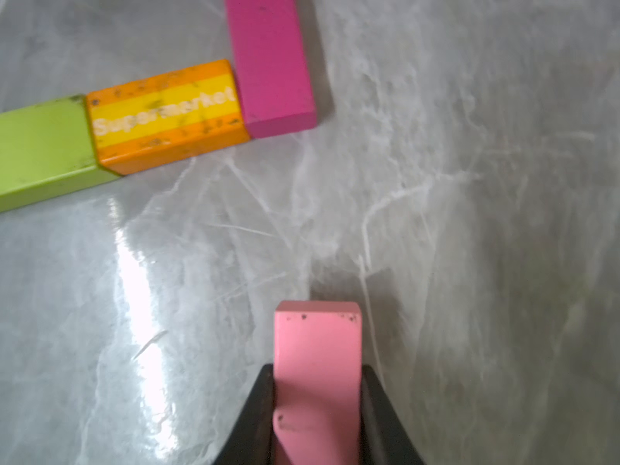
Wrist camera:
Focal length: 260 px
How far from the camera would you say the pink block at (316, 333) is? 8.4 cm
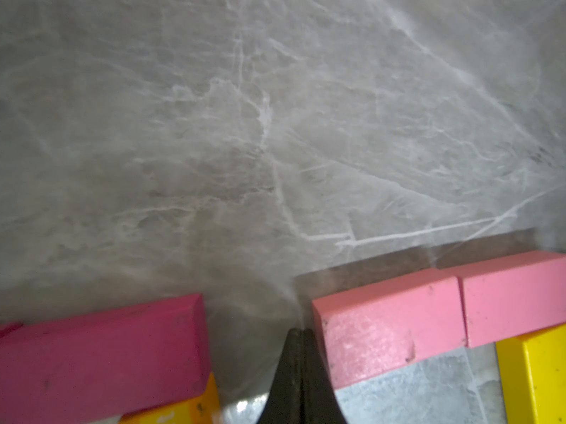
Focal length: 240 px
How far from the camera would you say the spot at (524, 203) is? 11.5 cm
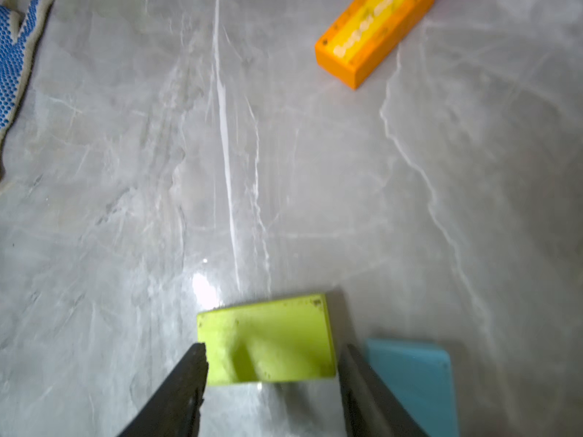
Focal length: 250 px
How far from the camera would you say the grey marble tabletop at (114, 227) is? 15.4 cm
